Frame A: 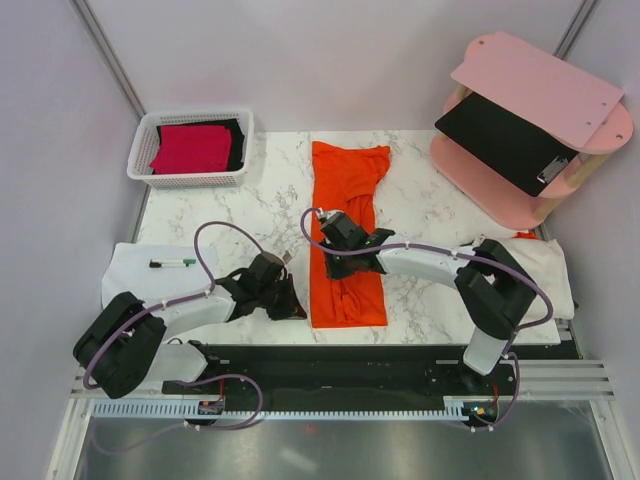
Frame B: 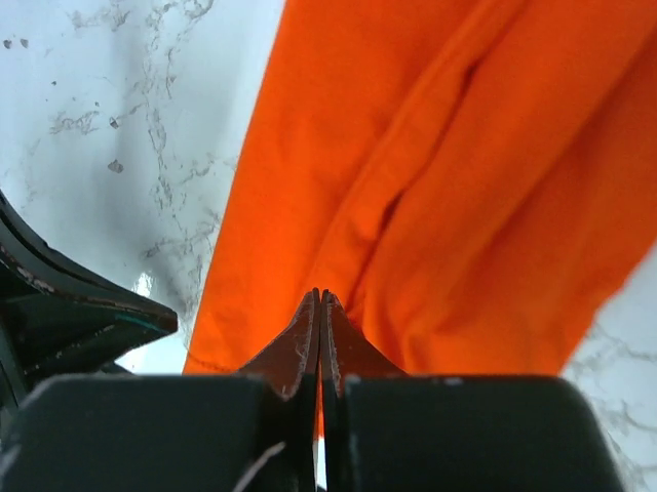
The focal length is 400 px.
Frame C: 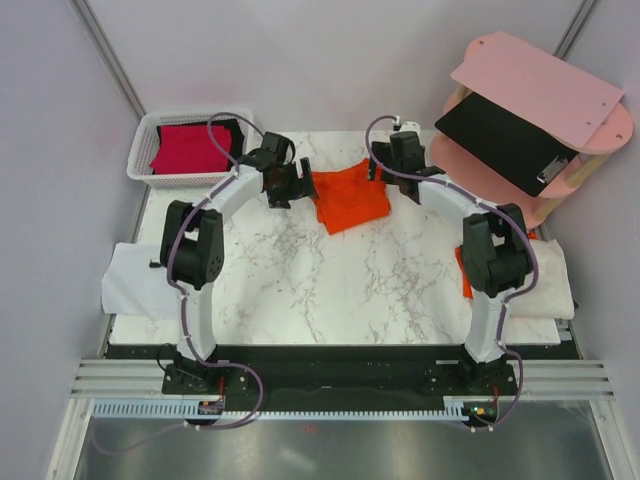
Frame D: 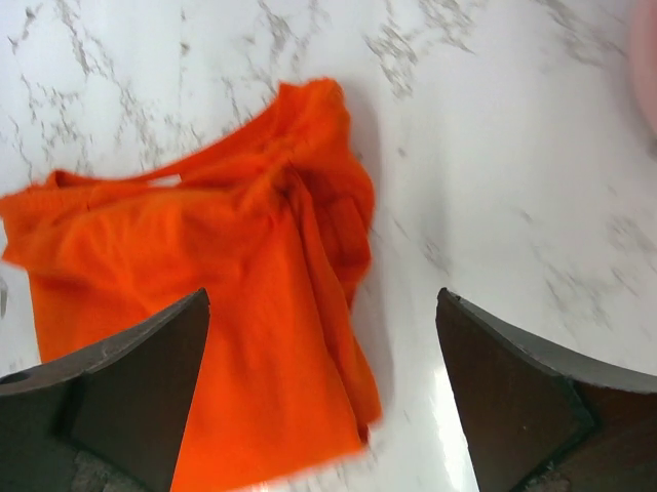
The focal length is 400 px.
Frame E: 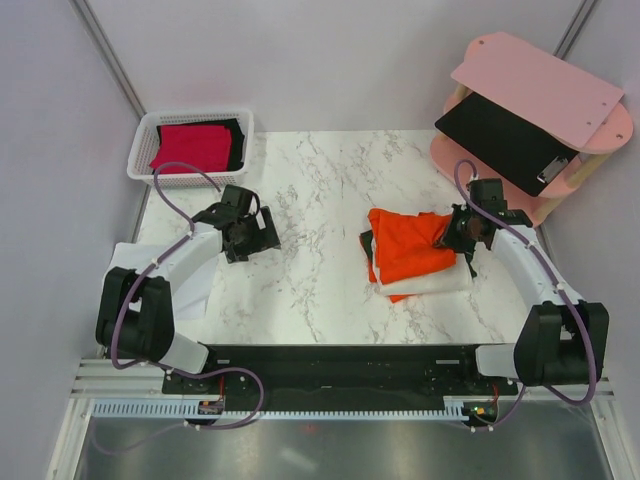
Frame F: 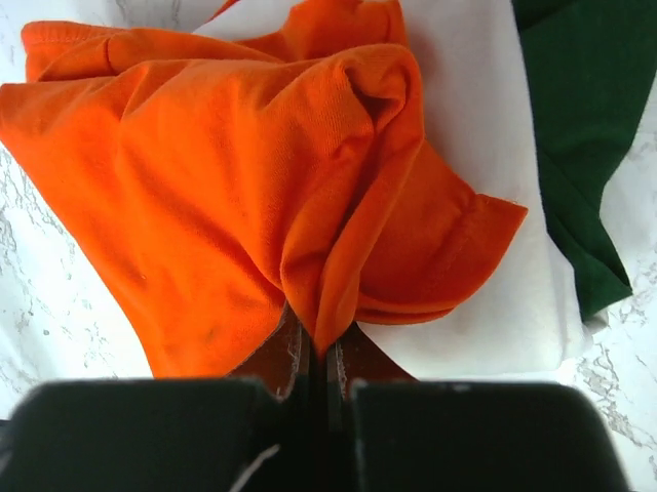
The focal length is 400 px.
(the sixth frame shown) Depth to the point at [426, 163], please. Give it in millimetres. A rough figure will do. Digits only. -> 150
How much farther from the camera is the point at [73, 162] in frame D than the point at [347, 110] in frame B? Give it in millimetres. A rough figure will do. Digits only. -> 107
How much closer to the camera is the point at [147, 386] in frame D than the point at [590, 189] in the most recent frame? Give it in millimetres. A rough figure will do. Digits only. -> 77
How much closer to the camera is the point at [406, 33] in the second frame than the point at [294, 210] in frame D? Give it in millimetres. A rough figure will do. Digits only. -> 46
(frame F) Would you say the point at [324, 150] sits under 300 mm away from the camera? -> Yes.
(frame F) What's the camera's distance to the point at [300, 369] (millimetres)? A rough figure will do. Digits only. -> 80
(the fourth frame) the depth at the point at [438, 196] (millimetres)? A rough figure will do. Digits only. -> 245
